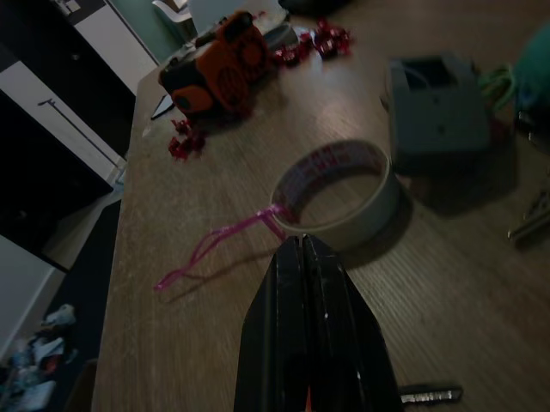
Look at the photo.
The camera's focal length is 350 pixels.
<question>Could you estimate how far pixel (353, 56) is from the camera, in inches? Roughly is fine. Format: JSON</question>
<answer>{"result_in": 15}</answer>
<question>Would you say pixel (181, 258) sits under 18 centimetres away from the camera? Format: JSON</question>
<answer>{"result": false}</answer>
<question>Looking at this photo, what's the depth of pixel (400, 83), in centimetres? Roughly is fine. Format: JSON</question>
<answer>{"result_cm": 22}</answer>
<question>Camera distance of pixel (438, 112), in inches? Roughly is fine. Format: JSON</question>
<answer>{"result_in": 8}</answer>
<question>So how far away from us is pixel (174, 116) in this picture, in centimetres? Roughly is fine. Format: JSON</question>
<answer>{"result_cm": 59}</answer>
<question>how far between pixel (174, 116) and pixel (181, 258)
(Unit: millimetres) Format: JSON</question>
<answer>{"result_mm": 364}</answer>
